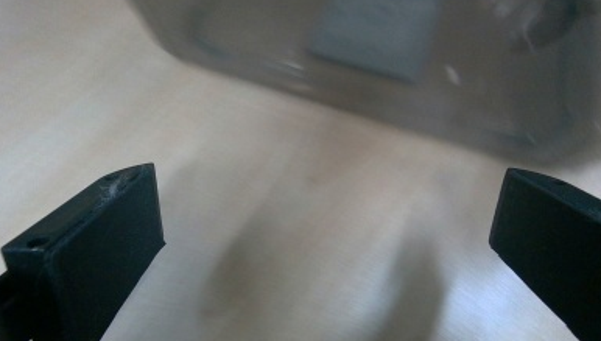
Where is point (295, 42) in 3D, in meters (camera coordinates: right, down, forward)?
(-0.003, -0.060, 0.158)

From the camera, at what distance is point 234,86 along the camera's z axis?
0.148 meters

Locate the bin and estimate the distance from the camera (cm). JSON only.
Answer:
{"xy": [263, 55], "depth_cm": 15.5}

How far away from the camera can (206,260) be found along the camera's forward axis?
0.386 feet

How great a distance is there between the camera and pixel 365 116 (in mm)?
142

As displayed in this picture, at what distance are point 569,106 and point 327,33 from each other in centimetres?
10.9

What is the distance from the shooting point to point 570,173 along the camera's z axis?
131 millimetres

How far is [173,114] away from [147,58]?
36mm

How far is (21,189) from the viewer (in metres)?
0.129

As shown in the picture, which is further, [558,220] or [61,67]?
[61,67]

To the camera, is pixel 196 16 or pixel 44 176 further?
pixel 196 16

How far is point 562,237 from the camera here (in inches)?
2.75

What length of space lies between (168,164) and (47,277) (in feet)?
0.275

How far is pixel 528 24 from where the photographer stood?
16.3cm

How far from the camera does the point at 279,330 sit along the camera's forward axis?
10.9 cm

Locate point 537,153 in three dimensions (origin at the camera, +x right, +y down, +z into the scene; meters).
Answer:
(0.094, -0.007, 0.135)

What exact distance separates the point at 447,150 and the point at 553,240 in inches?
2.67
